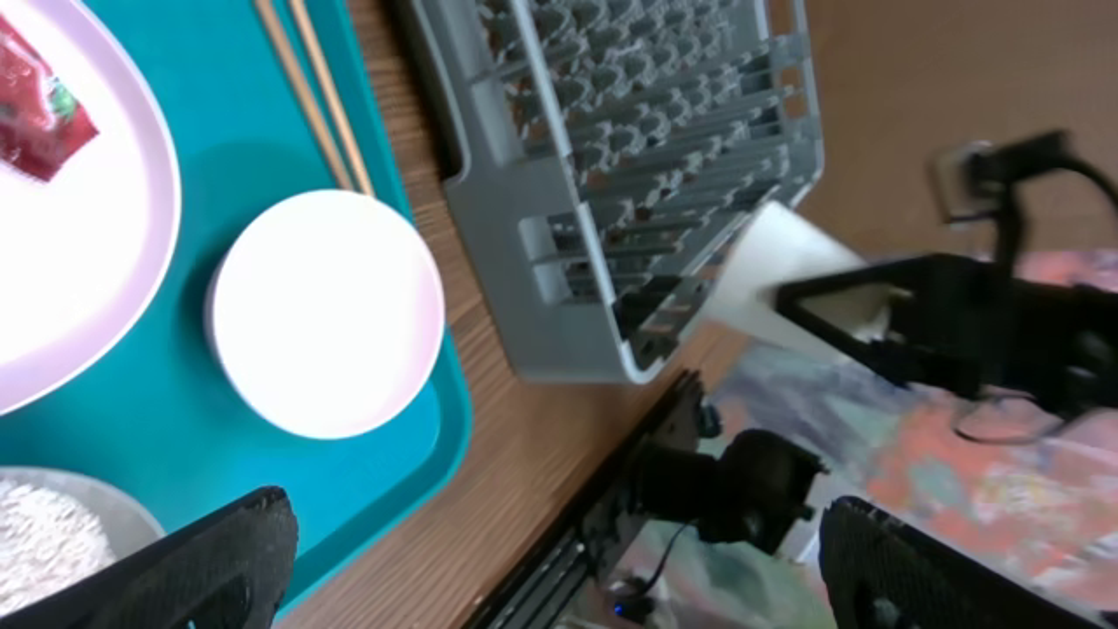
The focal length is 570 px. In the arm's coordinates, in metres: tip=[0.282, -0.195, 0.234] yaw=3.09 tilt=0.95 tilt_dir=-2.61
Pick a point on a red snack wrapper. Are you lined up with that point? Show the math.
Red snack wrapper: pixel (48, 130)
Spot straight below the gripper: (144, 391)
Error right in the image ≈ -0.035 m
Error up in the image ≈ 0.104 m
Image right, in the arm's axes = (cos(yaw), sin(yaw)) = (cos(3.09), sin(3.09)) = (-0.999, 0.052)
Image up, in the arm's axes = (-sin(yaw), cos(yaw)) = (-0.052, -0.999)
Move = error right · image right + error up · image up = -0.035 · (-0.999, 0.052) + 0.104 · (-0.052, -0.999) = (0.030, -0.106) m
New position = tip + move = (0.282, -0.195) + (0.030, -0.106) = (0.312, -0.301) m
Length of the move = √(0.030² + (-0.106)²) = 0.110 m
Lined up (within 0.02 m)? 0.110 ≥ 0.02, so no
